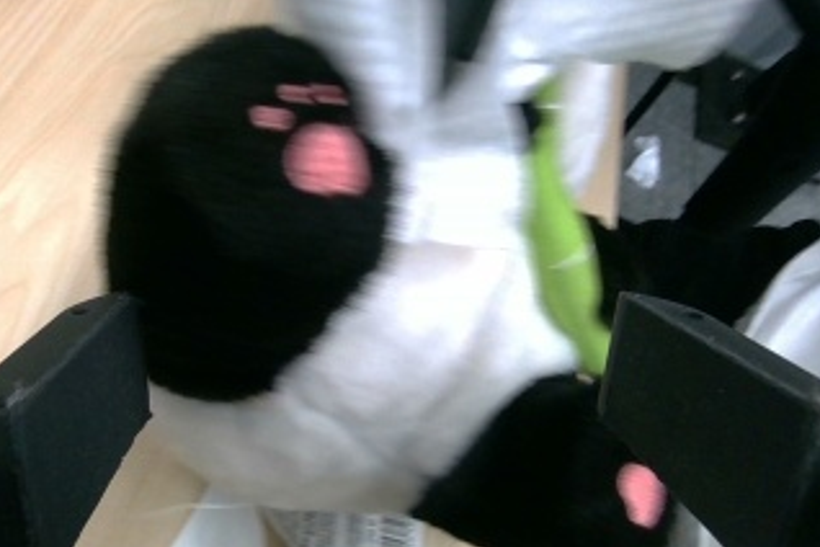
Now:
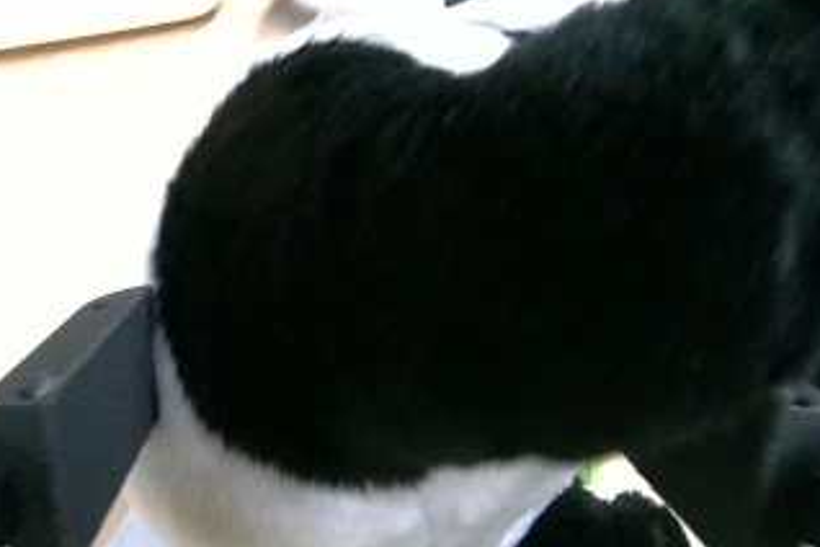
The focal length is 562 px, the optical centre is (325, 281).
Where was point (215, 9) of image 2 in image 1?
out of view
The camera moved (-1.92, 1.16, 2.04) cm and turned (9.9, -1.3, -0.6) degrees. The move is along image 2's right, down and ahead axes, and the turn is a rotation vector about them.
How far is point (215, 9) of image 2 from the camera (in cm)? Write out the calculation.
In image 1: out of view, so can't triangulate
Depth by eye: about 31.8 cm
